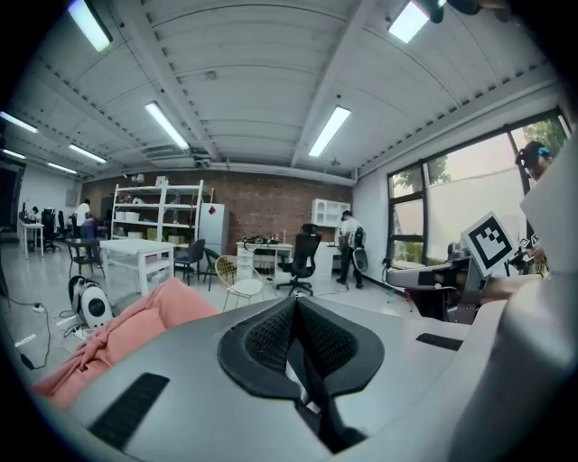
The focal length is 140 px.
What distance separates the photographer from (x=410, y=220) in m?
2.336

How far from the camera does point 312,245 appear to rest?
214.9 cm

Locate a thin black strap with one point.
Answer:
(316, 397)

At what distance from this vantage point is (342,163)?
128.72 inches

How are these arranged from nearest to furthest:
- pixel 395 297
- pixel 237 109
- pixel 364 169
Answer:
pixel 237 109, pixel 395 297, pixel 364 169

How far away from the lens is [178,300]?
0.282m

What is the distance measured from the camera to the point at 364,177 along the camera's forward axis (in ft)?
11.149

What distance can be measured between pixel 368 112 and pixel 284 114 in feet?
4.354

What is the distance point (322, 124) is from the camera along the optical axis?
198.9 centimetres

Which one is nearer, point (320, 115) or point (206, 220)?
point (320, 115)

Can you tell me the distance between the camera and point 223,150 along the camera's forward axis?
284.1 cm

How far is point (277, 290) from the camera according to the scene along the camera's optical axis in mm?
2325

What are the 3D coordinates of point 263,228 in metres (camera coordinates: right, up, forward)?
(-0.767, 0.045, 3.468)

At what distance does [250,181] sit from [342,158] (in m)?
2.414

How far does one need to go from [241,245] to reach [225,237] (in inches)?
21.52

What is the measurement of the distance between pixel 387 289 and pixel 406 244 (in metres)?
1.039

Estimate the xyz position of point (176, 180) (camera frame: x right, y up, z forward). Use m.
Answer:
(-3.226, 1.402, 2.989)

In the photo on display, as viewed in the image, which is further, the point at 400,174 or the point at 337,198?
the point at 337,198
